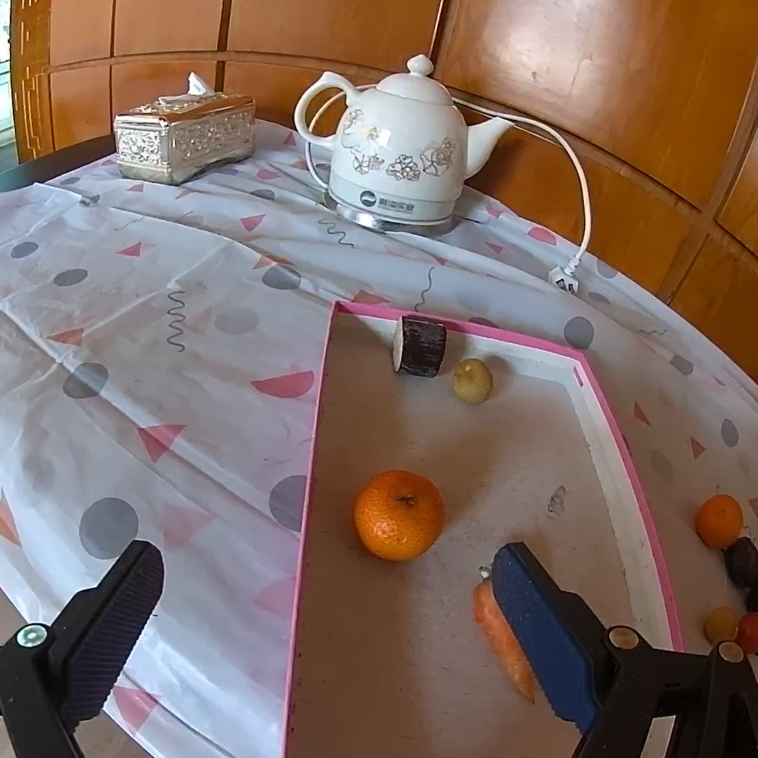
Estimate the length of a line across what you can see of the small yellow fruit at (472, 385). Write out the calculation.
True size ≈ 3.0 cm
Opposite edges: (472, 357), (472, 405)
Size in the image = 405 − 357 = 48 px
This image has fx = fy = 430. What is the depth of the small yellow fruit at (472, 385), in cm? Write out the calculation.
Distance = focal length × true size ÷ size in the image = 430 × 3.0 ÷ 48 = 26.9 cm
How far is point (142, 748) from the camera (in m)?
0.136
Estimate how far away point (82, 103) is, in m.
0.756
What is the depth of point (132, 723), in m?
0.141
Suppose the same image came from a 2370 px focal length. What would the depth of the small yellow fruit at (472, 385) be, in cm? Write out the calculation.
Distance = focal length × true size ÷ size in the image = 2370 × 3.0 ÷ 48 = 148.1 cm
